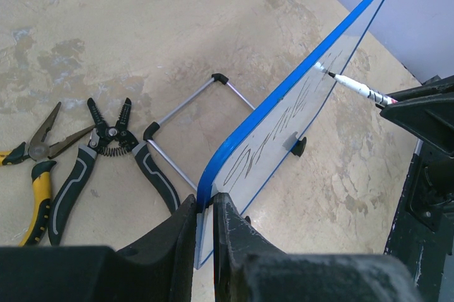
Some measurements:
If the robot picked up the yellow-handled pliers at <36, 151>, it would carry it to the slim white marker at <382, 100> by moving it to the right in the frame.
The answer for where the yellow-handled pliers at <36, 151> is vertically in the image relative to the slim white marker at <382, 100> is down.
